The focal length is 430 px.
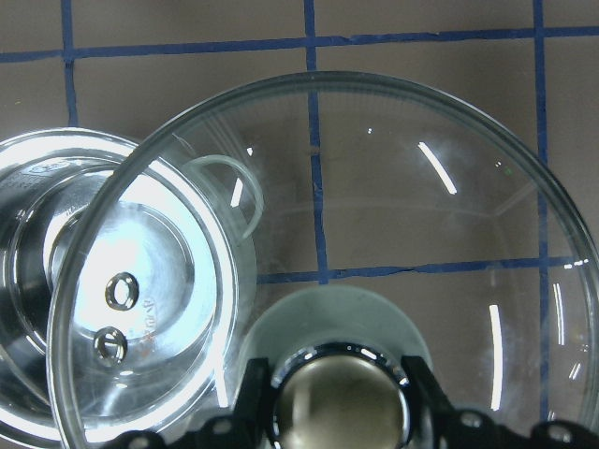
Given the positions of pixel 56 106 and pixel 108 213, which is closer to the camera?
pixel 108 213

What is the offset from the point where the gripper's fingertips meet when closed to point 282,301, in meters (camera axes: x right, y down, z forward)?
(-0.020, -0.028, 0.013)

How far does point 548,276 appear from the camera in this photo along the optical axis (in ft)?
1.481

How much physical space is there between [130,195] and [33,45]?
205mm

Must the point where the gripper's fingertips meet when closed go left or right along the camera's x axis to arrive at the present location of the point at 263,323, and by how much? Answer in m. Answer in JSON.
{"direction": "left", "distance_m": 0.027}

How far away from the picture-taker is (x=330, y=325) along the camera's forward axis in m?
0.163

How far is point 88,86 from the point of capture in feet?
1.399

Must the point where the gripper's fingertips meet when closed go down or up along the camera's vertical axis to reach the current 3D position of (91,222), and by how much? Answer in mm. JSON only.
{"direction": "up", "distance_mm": 60}

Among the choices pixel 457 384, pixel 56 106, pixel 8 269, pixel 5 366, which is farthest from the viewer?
pixel 457 384

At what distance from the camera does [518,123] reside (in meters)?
0.441

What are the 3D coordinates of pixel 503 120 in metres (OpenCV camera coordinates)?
(0.202, -0.104, 0.441)

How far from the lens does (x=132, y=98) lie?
428 millimetres

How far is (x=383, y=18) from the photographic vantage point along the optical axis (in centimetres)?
43.2

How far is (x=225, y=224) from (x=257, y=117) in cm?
13.3

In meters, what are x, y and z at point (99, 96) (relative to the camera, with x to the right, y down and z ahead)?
(-0.203, -0.124, 0.427)

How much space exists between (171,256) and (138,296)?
4.6 centimetres

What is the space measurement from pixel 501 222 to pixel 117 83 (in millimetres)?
412

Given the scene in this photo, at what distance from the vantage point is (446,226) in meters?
0.445

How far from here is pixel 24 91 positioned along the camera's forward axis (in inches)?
16.71

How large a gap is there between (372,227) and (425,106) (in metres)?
0.247

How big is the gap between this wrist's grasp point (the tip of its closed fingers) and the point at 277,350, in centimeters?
2.4

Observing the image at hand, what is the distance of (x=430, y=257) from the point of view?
446 mm

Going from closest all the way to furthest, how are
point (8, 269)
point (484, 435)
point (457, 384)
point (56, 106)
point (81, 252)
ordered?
point (484, 435), point (81, 252), point (8, 269), point (56, 106), point (457, 384)

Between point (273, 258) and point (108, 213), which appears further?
point (273, 258)

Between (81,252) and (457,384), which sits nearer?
(81,252)

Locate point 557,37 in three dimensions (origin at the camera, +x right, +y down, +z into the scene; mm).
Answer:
(257, -187, 438)
